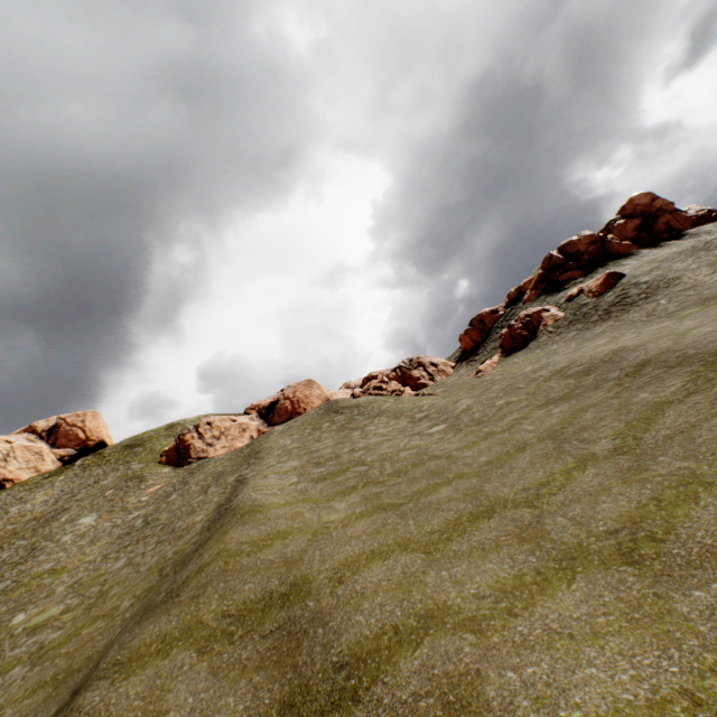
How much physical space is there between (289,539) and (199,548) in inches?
212

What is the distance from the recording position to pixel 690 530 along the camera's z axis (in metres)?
6.41

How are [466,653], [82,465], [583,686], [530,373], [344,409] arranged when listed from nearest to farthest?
[583,686] < [466,653] < [530,373] < [344,409] < [82,465]

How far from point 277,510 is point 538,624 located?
38.6 feet

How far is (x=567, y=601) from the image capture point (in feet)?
20.3

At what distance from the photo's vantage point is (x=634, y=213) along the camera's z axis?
43.5 meters

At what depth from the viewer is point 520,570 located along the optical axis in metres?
7.38

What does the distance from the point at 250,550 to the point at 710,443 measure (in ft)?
44.3

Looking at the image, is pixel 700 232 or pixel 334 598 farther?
pixel 700 232

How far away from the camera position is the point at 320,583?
9.51 metres

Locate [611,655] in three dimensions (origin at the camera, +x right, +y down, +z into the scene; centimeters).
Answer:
(347, 408, 492)

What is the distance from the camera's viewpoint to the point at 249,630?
29.7 feet

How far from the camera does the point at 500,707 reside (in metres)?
4.72

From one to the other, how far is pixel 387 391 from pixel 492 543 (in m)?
31.1

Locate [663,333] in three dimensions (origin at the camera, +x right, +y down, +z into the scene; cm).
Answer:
(1429, -118, 1678)

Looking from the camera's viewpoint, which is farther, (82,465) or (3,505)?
(82,465)

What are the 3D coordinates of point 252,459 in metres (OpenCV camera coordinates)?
(-9.22, 8.83, 31.22)

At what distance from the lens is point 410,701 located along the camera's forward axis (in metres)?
5.45

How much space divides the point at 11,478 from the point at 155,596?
6511 centimetres

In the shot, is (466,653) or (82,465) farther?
(82,465)

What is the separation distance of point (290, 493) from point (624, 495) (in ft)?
45.7

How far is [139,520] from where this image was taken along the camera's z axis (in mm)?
29359

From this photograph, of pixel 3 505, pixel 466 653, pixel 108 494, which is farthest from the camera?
pixel 3 505
